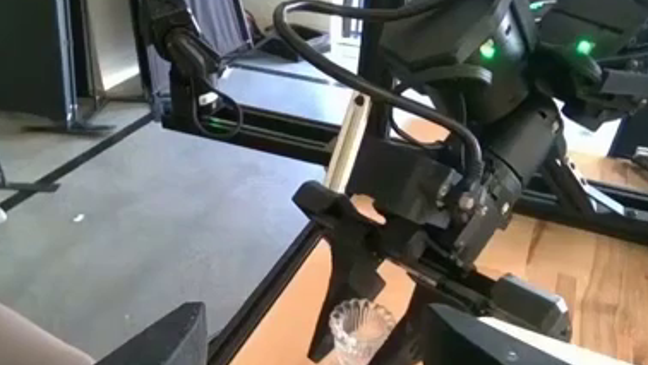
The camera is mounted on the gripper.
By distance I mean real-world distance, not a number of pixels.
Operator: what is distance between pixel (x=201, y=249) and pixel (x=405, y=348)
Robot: The distance is about 155.7 cm.
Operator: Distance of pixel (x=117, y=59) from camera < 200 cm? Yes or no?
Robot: no
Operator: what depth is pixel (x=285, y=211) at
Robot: That's 201.2 cm.
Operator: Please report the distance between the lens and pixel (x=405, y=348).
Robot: About 31.8 cm.
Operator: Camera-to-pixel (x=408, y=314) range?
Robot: Close to 31.2 cm.
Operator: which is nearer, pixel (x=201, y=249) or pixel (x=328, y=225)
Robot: pixel (x=328, y=225)
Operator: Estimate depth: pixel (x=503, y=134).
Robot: 33.6 cm from the camera.
